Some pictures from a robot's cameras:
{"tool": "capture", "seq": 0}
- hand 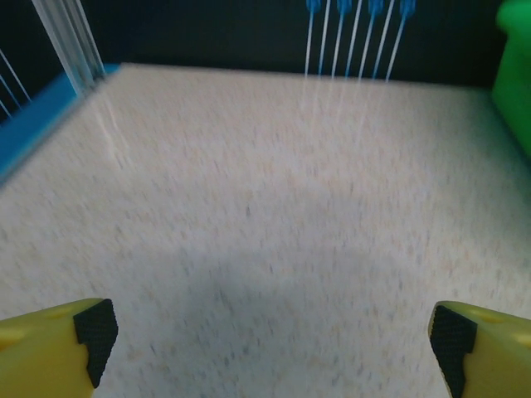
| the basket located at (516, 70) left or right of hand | right |
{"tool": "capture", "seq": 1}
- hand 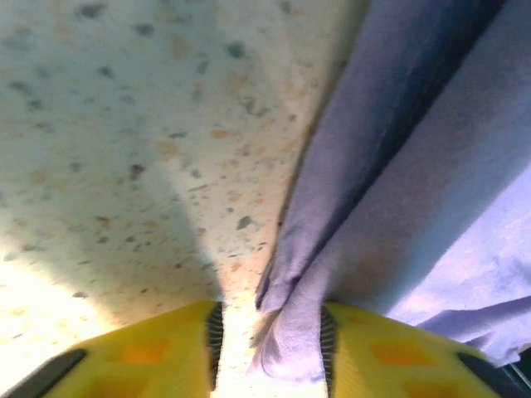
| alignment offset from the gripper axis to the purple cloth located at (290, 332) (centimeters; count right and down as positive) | 0.7, 1.3 |
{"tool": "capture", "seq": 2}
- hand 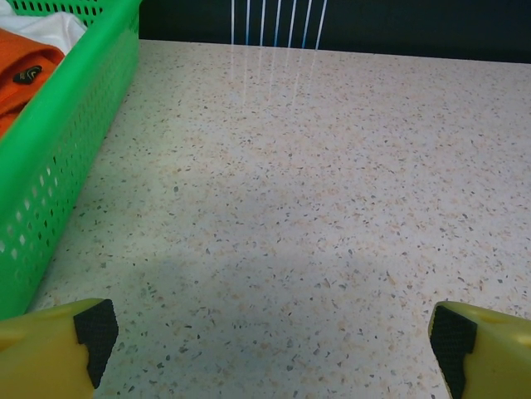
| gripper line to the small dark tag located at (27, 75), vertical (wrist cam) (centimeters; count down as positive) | -5.1 |
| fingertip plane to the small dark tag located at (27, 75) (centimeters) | 14.1 |
